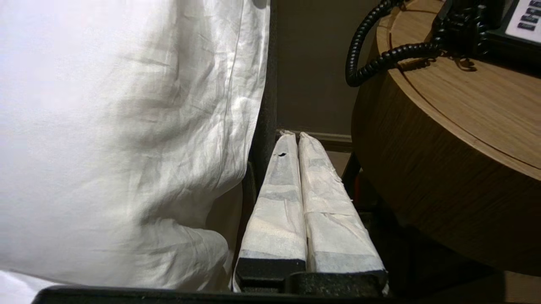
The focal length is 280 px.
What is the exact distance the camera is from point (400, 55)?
296 mm

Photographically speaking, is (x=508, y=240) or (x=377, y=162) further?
(x=377, y=162)

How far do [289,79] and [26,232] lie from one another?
69.0 cm

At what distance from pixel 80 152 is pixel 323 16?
0.583m

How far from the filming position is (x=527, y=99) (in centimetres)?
28.0

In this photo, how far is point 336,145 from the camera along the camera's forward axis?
1.012 m

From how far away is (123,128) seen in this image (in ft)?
0.623

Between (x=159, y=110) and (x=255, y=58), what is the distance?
0.444ft

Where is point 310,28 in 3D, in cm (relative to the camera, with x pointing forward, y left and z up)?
(63.8, -8.3, 29.2)

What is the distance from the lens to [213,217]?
1.075ft

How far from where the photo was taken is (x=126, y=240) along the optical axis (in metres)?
0.178

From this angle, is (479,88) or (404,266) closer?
(479,88)

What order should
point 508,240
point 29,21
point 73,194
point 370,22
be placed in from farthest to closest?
point 370,22 → point 508,240 → point 29,21 → point 73,194

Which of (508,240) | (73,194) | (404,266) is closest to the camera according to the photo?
(73,194)

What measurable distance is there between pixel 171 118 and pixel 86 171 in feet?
0.247

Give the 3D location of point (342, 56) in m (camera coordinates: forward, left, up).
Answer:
(0.695, -0.174, 0.249)

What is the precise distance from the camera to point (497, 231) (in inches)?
11.06

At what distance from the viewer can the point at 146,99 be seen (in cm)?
20.6

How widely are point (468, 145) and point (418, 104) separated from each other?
5.8 cm

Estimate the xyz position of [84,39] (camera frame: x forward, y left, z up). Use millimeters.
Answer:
(202, 142, 86)

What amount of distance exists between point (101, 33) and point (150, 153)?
10.0 cm

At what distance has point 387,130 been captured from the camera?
0.330 metres

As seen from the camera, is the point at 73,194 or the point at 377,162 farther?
the point at 377,162
